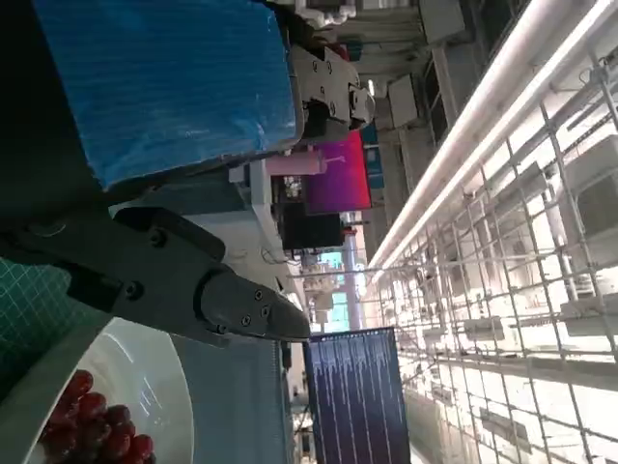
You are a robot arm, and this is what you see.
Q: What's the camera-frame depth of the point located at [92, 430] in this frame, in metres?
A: 0.259 meters.
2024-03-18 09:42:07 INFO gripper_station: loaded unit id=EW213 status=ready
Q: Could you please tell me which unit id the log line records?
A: The log line records the unit id EW213.
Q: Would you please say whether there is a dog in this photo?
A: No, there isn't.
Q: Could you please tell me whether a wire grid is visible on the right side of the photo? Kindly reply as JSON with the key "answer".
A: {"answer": "yes"}
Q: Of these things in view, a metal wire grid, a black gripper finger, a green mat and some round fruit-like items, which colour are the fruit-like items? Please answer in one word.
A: Red
